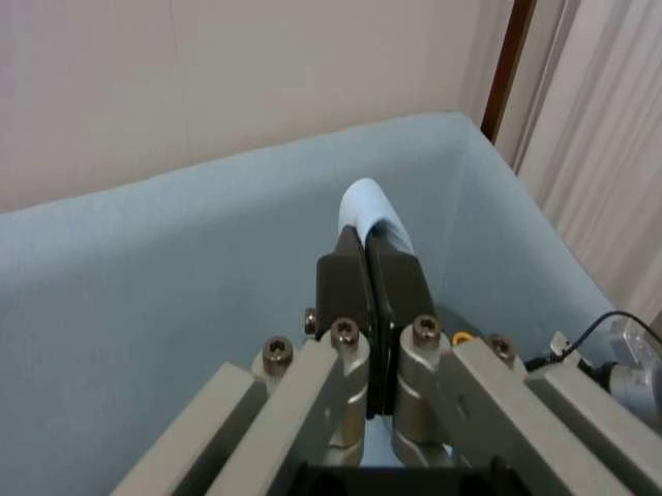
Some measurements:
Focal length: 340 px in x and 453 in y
Which one's further back, point (x=415, y=377) or point (x=73, y=177)? Answer in JSON. Answer: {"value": "point (x=73, y=177)"}
Which lies at the greater depth: point (x=261, y=34) or point (x=59, y=87)? Answer in JSON. Answer: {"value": "point (x=261, y=34)"}
Check: point (x=51, y=129) nearer than 100 centimetres to camera? Answer in JSON. Answer: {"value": true}
What is the depth value of point (x=164, y=251)? Give it in centimeters. Answer in JSON. Answer: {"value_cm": 49.7}
Report the depth value at point (x=57, y=223). Give it in centimeters. Answer in JSON. Answer: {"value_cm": 43.6}
how far is point (x=57, y=223) from point (x=51, y=129) in real life
Give it in centimeters. Answer in JSON. Answer: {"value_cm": 10.4}
